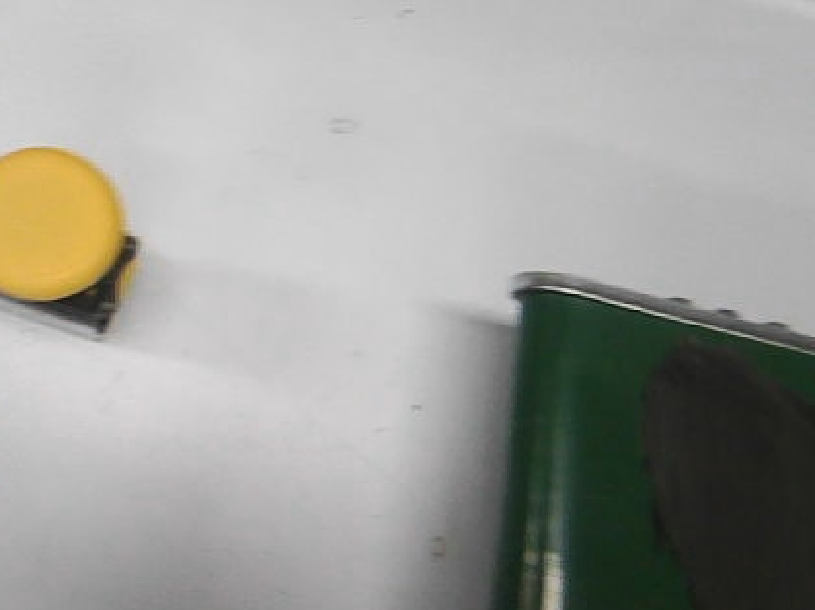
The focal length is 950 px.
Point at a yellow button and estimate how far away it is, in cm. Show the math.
Location: (41, 213)
Opposite edges: (24, 151), (61, 297)
Span in the image = sqrt((61 - 24)^2 + (297 - 151)^2) = 151 px
True span: about 3.7 cm
Distance from the camera = focal length * true span / span in the image = 950 * 3.7 / 151 = 23.3 cm
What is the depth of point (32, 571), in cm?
27.3
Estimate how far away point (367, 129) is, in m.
0.334
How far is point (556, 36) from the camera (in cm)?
35.9
